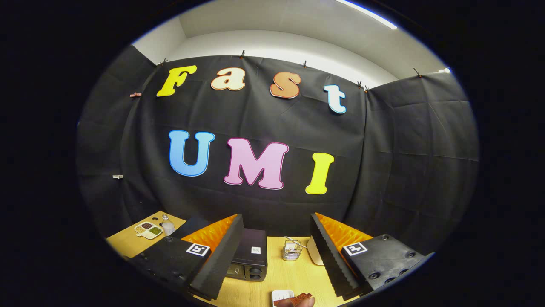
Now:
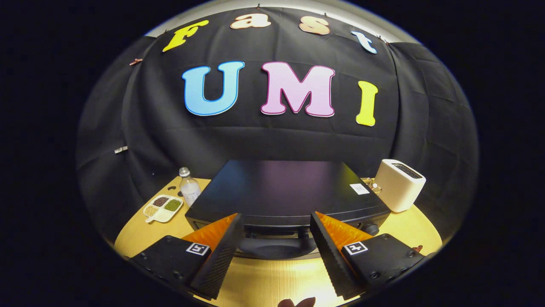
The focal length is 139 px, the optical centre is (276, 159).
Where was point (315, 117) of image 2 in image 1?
[266, 189]
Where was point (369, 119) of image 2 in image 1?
[320, 188]
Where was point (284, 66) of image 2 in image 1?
[244, 143]
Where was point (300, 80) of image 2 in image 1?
[256, 157]
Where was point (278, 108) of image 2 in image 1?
[236, 181]
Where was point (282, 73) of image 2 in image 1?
[243, 150]
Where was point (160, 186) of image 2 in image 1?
[146, 215]
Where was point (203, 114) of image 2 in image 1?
[182, 174]
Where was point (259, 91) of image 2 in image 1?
[224, 163]
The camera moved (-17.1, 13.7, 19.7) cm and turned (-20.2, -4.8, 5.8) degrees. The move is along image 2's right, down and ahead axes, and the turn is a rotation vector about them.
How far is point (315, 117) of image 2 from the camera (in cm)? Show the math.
Same point in image 1: (266, 189)
Lens distortion: too large to triangulate
Depth ≈ 61.2 cm
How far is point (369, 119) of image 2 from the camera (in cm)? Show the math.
Same point in image 1: (320, 188)
Lens distortion: too large to triangulate
Depth ≈ 63.5 cm
